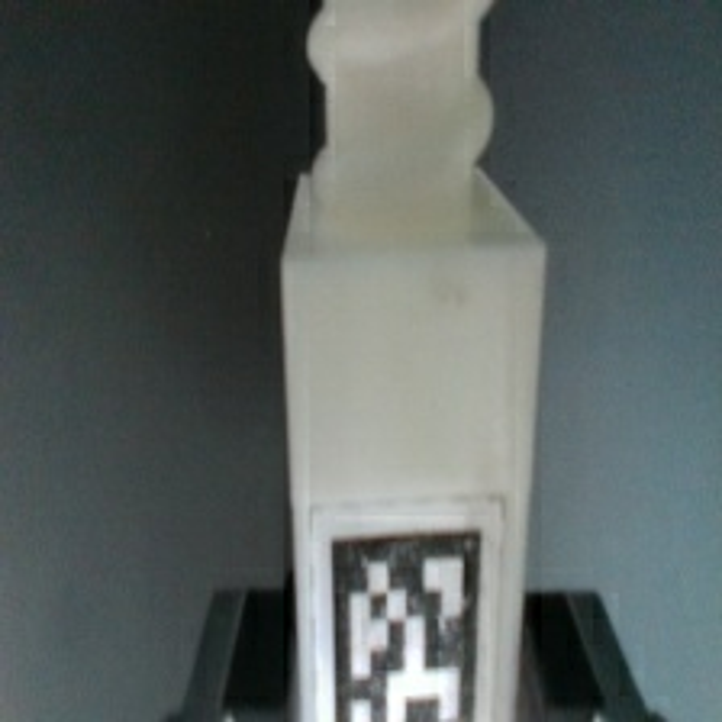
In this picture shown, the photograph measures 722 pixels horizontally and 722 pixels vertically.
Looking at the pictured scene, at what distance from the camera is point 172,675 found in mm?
145

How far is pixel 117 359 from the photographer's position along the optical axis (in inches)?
4.97

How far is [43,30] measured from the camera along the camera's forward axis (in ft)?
0.362

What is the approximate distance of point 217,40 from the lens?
0.371ft

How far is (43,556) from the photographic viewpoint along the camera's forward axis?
0.446 ft

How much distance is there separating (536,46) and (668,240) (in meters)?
0.045

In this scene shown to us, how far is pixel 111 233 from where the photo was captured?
12.0 centimetres

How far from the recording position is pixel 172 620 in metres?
0.142

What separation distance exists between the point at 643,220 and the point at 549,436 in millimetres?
38

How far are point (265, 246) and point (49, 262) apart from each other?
51mm

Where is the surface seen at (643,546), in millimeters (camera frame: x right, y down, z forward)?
(79, 31, 147)

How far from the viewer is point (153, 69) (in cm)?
11.3

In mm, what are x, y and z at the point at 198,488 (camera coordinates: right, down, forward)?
(-44, 20, 134)

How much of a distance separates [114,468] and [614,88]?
13.4 centimetres

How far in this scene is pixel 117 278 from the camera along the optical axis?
12.2cm

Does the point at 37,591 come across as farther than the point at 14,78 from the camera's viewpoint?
Yes

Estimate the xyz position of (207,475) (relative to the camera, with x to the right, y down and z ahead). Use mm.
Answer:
(-42, 18, 134)

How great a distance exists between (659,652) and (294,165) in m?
0.135

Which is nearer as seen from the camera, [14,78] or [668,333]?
[14,78]

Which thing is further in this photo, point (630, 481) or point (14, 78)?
point (630, 481)

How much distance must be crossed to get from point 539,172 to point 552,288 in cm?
1.7
